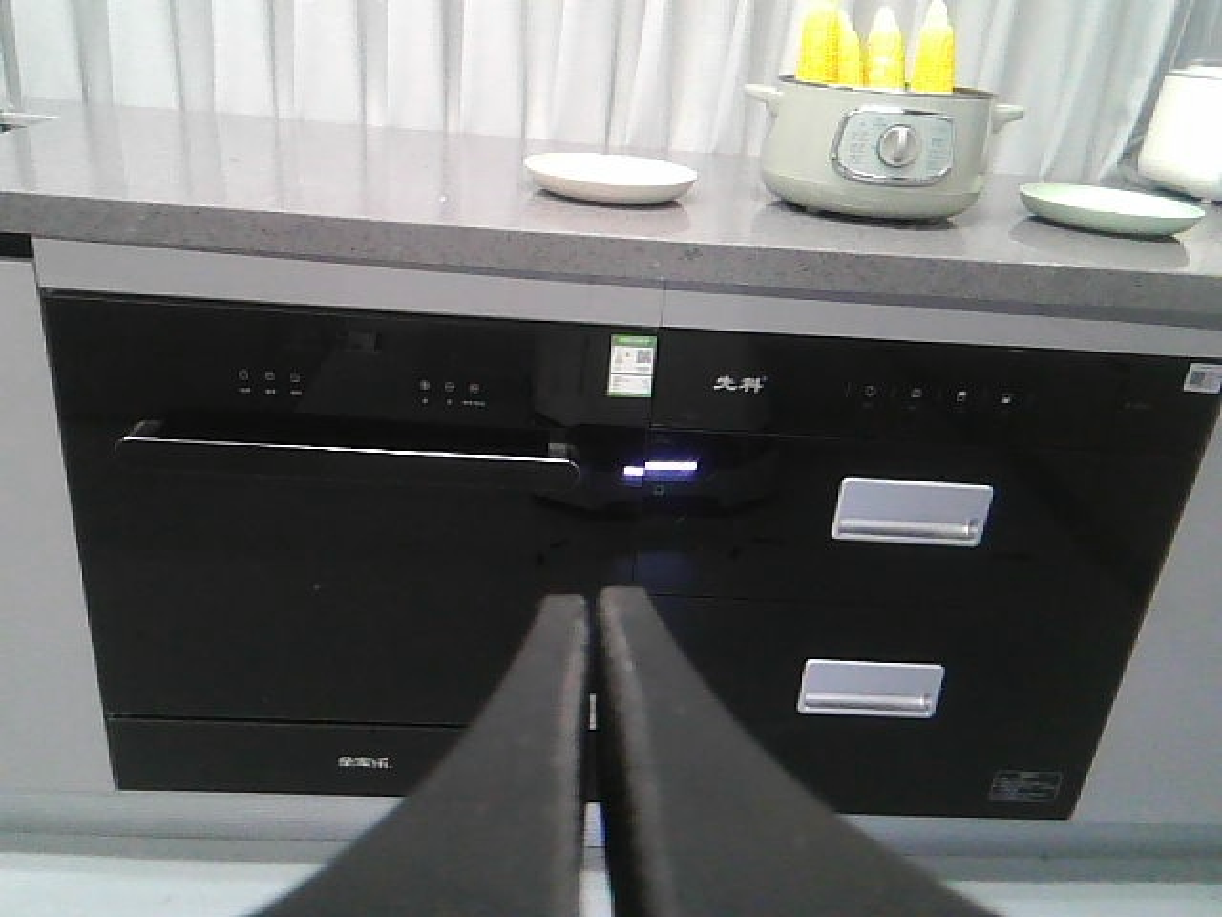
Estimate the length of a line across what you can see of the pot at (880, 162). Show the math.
Actual size ~ 12.7 cm
Opposite edges: (877, 217), (885, 90)
Size in the image = sqrt((885 - 877)**2 + (217 - 90)**2) = 127 px
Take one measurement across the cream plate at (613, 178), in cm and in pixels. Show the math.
Actual size ~ 17.6 cm
Opposite edges: (529, 172), (691, 184)
Size in the image = sqrt((691 - 529)**2 + (184 - 172)**2) = 162 px
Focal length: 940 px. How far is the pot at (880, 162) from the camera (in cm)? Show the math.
Depth = focal length * actual size / size in the image = 940 * 12.7 / 127 = 94.0 cm
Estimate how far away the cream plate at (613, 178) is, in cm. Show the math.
Depth = focal length * actual size / size in the image = 940 * 17.6 / 162 = 102.1 cm
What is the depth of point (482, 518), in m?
1.01
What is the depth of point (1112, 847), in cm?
130.1
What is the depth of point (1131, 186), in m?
1.46
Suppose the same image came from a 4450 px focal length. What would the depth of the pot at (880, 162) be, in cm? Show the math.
Depth = focal length * actual size / size in the image = 4450 * 12.7 / 127 = 445.0 cm
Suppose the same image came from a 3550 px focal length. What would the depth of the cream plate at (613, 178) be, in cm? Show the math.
Depth = focal length * actual size / size in the image = 3550 * 17.6 / 162 = 385.7 cm
